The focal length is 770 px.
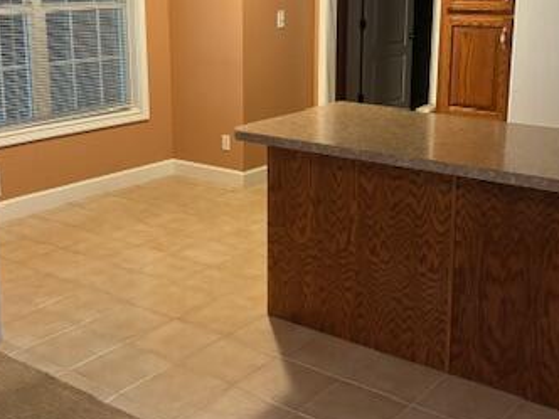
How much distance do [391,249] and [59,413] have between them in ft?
4.51

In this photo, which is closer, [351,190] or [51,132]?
[351,190]

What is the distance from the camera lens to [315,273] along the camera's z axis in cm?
337

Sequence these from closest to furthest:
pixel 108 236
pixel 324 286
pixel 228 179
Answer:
pixel 324 286, pixel 108 236, pixel 228 179

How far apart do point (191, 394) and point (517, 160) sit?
1456mm

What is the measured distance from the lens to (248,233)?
15.3 feet

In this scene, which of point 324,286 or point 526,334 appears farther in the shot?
point 324,286

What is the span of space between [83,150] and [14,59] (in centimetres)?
80

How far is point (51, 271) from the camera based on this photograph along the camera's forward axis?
4068mm

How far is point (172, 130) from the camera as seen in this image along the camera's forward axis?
5.78 metres

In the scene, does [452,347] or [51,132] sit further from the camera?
[51,132]

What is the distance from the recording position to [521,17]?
4.27 metres

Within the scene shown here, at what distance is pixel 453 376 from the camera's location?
10.0ft

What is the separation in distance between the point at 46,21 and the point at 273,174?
229 cm

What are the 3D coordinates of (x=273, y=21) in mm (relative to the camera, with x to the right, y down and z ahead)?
(-42, -1346, 5392)

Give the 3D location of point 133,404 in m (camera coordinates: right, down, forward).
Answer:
(-0.53, 0.70, 2.86)

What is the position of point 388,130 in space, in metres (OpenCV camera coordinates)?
(0.45, -0.33, 3.21)

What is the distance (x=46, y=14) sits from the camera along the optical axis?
4.78m

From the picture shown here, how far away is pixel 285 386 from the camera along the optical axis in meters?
2.98

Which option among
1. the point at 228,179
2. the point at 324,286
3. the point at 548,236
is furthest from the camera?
the point at 228,179

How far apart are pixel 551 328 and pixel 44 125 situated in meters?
3.45

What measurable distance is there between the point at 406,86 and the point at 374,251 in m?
3.90

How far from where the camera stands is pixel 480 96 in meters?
4.66
